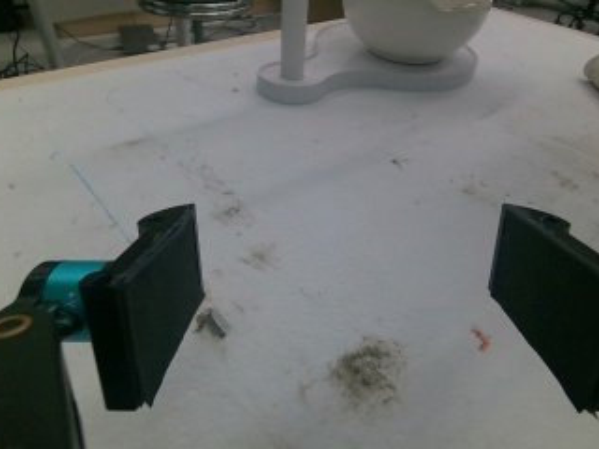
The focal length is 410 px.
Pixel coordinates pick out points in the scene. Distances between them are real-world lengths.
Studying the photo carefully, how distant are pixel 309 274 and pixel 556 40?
0.577 metres

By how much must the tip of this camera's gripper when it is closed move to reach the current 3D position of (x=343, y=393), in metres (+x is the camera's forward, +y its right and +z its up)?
(0.039, 0.004, -0.056)

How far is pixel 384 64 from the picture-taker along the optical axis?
0.378m

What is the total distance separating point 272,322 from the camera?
0.174m

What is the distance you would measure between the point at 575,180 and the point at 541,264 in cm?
24.0

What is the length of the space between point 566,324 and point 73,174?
255 mm

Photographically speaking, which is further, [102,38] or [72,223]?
[102,38]

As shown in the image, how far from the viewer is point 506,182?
267mm

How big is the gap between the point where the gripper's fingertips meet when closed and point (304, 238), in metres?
0.102

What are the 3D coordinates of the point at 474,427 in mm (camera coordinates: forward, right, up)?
(145, 64, -74)

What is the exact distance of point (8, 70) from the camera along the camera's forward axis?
1779 mm

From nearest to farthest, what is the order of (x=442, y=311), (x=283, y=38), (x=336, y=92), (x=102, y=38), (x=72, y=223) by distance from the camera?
(x=442, y=311) < (x=72, y=223) < (x=283, y=38) < (x=336, y=92) < (x=102, y=38)

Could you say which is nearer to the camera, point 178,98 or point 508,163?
point 508,163

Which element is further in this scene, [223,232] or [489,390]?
[223,232]

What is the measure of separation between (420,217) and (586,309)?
6.46 inches

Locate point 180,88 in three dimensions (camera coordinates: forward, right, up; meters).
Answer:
(0.343, -0.099, 0.114)

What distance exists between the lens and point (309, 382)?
15.5 centimetres

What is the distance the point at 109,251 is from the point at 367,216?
137 millimetres

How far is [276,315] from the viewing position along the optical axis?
6.98 inches

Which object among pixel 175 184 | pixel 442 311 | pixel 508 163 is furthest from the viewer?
pixel 508 163

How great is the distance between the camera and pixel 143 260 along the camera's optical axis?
7.4cm

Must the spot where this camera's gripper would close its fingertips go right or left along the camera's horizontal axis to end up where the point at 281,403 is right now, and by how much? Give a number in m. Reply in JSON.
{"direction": "left", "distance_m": 0.019}

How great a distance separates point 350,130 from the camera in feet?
1.012

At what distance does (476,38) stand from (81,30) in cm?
224.4

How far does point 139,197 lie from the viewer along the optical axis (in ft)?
0.762

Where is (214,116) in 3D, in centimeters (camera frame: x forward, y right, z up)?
(30.9, -6.4, 8.1)

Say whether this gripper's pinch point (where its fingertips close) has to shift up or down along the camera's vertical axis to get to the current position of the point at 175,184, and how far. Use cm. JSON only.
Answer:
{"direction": "up", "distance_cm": 3.1}
